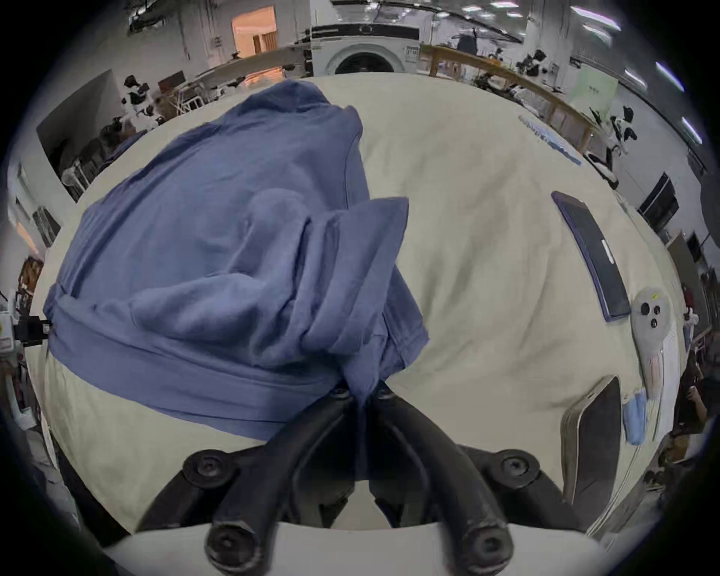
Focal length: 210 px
Question: Quick one: depth of the point at (210, 382) (centimeters)? Return JSON.
Answer: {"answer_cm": 8.7}

Question: Quick one: depth of the point at (204, 178) (centimeters)? Return JSON.
Answer: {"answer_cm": 13.1}

Question: Quick one: depth of the point at (218, 235) (centimeters)? Return JSON.
Answer: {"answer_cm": 11.4}

Question: Quick one: depth of the point at (283, 313) (centimeters)? Return JSON.
Answer: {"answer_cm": 9.1}

Question: Quick one: depth of the point at (260, 431) (centimeters)? Return JSON.
Answer: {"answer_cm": 8.1}

Question: Quick one: depth of the point at (177, 318) (centimeters)? Return JSON.
Answer: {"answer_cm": 8.8}

Question: Say the depth of the point at (374, 148). Measure in centimeters. Return JSON.
Answer: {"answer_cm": 19.4}

Question: Find the distance between the point at (210, 382) and the point at (204, 178). Measure in centimeters. Return JSON.
Answer: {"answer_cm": 15.6}

